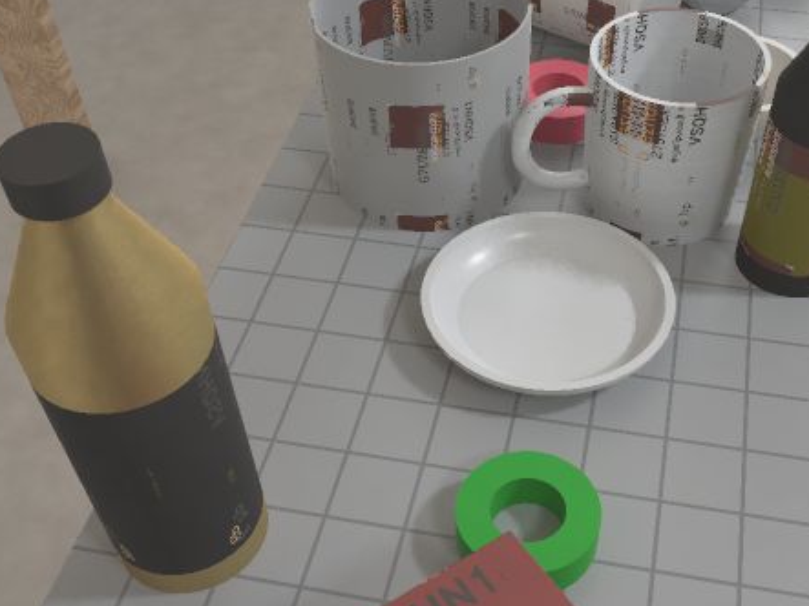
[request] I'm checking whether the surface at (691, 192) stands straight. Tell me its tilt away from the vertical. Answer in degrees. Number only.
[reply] 3
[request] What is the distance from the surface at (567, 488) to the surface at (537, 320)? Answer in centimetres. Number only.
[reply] 11.4
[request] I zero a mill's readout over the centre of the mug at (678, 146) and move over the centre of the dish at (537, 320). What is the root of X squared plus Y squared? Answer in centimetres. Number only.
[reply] 11.9
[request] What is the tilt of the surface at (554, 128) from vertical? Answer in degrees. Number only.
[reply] 0
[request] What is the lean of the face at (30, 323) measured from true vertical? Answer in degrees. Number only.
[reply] 26
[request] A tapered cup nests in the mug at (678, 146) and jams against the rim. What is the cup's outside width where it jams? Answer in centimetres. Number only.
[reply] 8.4
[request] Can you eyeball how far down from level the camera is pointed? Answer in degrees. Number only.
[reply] 45
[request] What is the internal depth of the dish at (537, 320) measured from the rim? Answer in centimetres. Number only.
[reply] 1.5
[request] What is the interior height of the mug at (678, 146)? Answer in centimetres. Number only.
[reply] 8.8
